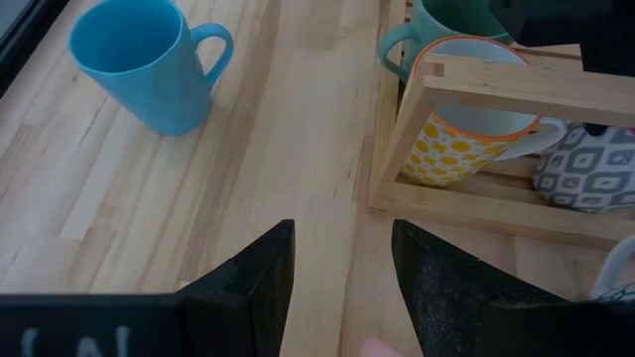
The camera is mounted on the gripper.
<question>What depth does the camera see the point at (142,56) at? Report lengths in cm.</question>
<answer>Around 30.0 centimeters.</answer>
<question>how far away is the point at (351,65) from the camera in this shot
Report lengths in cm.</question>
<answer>Around 35.6 centimeters.</answer>
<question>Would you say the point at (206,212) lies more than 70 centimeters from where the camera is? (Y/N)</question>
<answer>N.</answer>
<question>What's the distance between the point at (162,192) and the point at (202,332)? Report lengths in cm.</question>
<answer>Around 28.8 centimeters.</answer>
